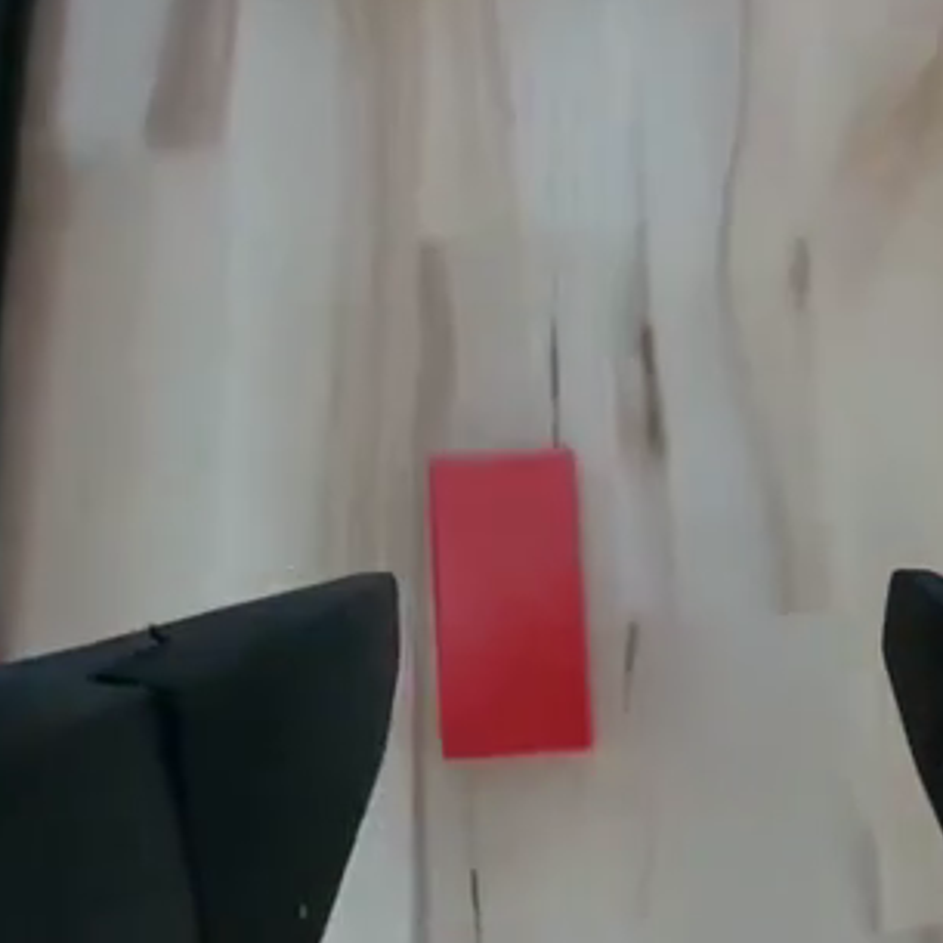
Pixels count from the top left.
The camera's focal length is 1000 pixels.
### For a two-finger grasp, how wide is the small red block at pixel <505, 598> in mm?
29 mm.

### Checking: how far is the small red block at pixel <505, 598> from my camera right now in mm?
197 mm.

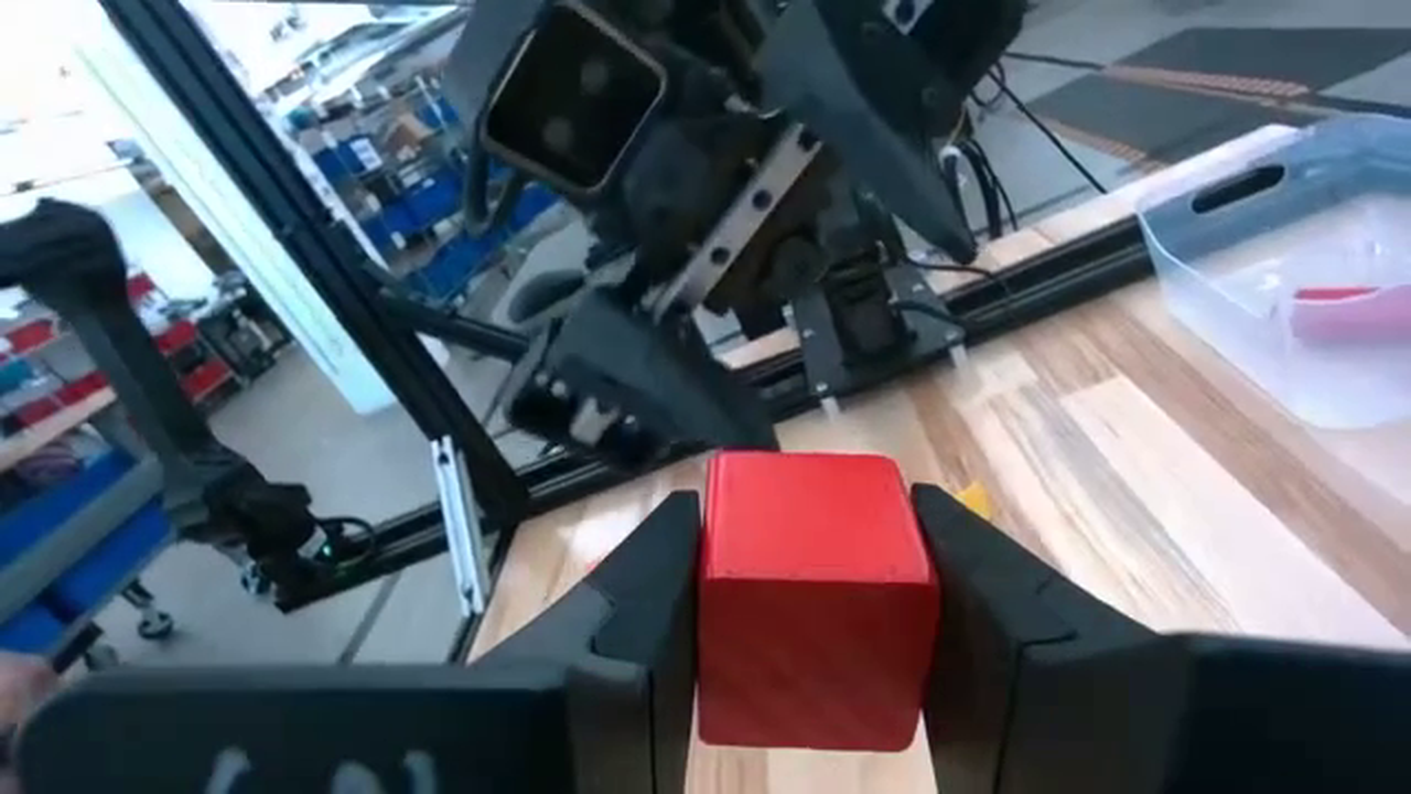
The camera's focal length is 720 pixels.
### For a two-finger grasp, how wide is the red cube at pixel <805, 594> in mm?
27 mm.

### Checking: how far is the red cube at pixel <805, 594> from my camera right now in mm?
79 mm.

